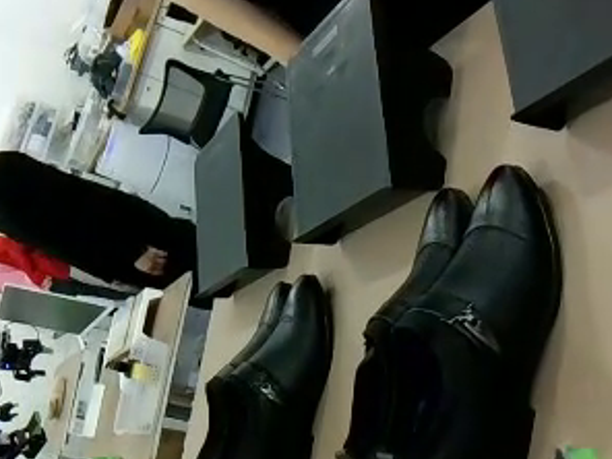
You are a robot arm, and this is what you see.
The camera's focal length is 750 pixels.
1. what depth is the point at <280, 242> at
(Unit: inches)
around 43.1 in
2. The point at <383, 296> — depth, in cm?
around 79.4 cm
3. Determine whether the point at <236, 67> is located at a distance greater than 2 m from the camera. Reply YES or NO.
YES
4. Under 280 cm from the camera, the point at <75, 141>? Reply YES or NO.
NO
